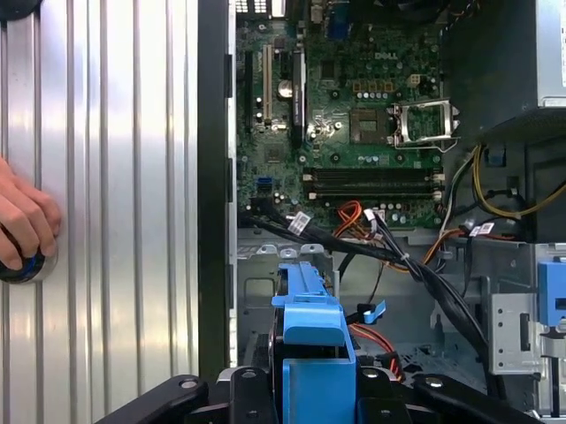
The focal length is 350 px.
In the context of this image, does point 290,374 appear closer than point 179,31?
Yes

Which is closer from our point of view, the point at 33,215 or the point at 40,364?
the point at 33,215

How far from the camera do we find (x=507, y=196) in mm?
415

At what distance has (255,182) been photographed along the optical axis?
1.314ft

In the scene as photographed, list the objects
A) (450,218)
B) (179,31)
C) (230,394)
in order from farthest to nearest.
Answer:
(179,31) → (450,218) → (230,394)

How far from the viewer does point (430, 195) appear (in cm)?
39.7

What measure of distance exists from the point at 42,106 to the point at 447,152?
0.488 meters

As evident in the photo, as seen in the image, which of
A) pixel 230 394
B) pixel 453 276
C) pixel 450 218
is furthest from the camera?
pixel 450 218

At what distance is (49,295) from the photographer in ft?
1.361

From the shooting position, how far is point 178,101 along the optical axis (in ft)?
1.389

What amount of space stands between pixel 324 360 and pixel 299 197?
302mm

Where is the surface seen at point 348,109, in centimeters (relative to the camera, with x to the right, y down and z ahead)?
(7.9, -12.4, 40.6)

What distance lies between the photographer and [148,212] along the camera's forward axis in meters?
0.419

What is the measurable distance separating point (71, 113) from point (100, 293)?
0.219 metres

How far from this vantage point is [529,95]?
0.277m

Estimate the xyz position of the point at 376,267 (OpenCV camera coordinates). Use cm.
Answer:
(11.4, 6.2, 42.1)

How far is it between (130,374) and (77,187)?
0.760ft

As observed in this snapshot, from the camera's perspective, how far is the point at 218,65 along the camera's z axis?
9.69 inches

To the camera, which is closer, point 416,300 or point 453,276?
point 453,276

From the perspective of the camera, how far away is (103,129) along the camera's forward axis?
1.370 ft

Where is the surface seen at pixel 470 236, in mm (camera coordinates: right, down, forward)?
(184, 20, 337)

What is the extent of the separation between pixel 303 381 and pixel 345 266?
10.96 inches

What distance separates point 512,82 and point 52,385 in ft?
1.894
